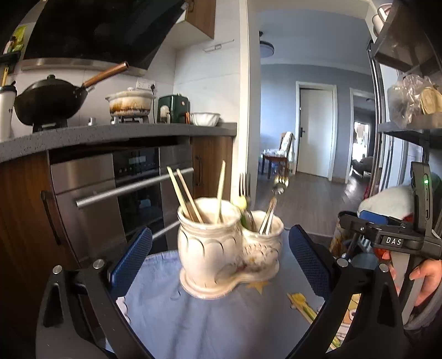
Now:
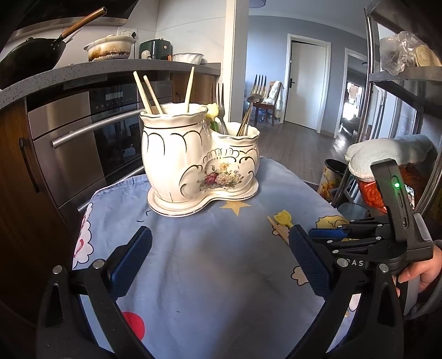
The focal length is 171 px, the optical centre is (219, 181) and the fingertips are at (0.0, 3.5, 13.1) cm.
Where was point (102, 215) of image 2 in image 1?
[136, 291]
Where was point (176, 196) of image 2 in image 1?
[210, 284]
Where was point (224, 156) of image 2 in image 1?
[253, 251]
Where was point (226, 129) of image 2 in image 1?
[253, 218]
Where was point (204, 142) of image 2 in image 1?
[237, 243]
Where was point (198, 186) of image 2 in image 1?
[229, 275]
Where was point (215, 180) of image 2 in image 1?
[244, 269]
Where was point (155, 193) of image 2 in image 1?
[187, 275]
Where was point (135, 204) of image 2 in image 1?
[167, 282]
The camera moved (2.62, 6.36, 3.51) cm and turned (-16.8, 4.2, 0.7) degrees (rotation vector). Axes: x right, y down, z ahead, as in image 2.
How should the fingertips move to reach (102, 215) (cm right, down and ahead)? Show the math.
Match in image 1: (136, 291)
Lens distortion: too large to triangulate
Estimated depth ≈ 21.3 cm
Right of the camera ≈ -17.9 cm
Down from the camera ≈ 5.3 cm
Offset = (right, down, depth) − fingertips = (-17.9, 5.3, 21.3) − (0.0, 3.5, 13.1) = (-17.9, 1.8, 8.2) cm
Between the fingers? no
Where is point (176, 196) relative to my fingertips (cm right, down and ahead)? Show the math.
Match in image 1: (210, 284)
Lens distortion: too large to triangulate
Estimated depth ≈ 21.6 cm
Right of the camera = (x − centre x) × depth ÷ focal length = (176 − 219) × 21.6 ÷ 171 = -5.4 cm
Down from the camera = (y − centre y) × depth ÷ focal length = (196 − 181) × 21.6 ÷ 171 = 1.9 cm
Offset = (right, down, depth) − fingertips = (-5.4, 1.9, 21.6) − (0.0, 3.5, 13.1) = (-5.4, -1.6, 8.5) cm
Between the fingers? no
